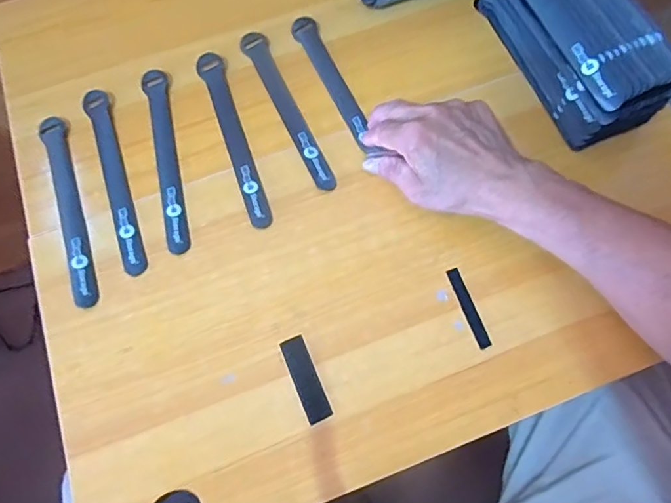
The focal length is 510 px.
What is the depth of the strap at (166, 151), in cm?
47.5
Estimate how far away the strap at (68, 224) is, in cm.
45.7
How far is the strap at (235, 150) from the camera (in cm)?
47.9
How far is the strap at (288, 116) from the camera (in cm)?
49.0
